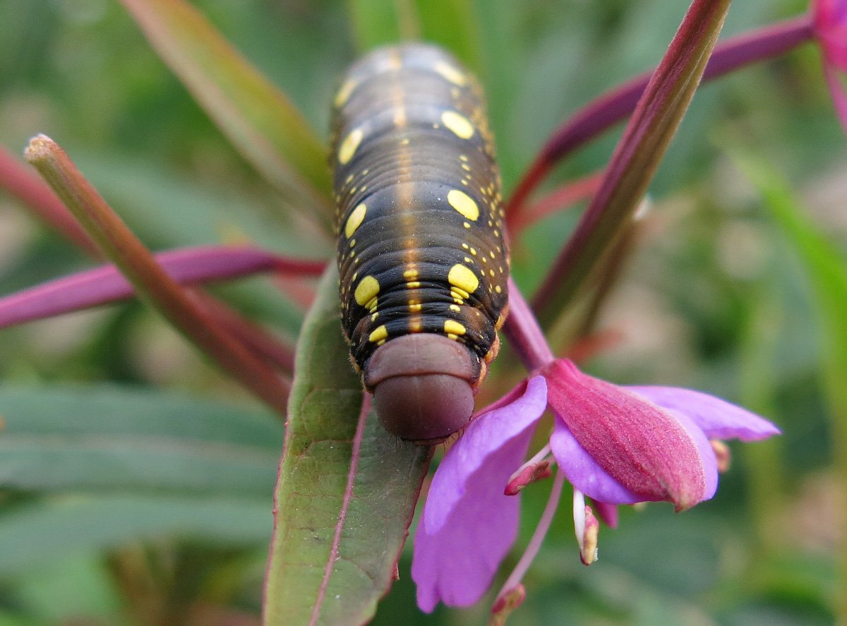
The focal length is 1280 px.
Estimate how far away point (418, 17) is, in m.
0.133
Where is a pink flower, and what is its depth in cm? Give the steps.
Pixel: (581, 451)
Endpoints: (416, 534), (727, 402)
Apparent span = sqrt((727 - 416)^2 + (534 - 402)^2) = 338 px
True span: about 2.2 cm
Depth = focal length * true span / apparent span = 1280 * 2.2 / 338 = 8.3 cm
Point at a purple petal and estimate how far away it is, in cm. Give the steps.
Pixel: (474, 504)
Endpoints: (428, 612), (538, 376)
Apparent span = sqrt((538 - 428)^2 + (612 - 376)^2) = 260 px
True span: about 1.8 cm
Depth = focal length * true span / apparent span = 1280 * 1.8 / 260 = 8.9 cm
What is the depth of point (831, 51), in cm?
10.6
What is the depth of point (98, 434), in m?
0.119
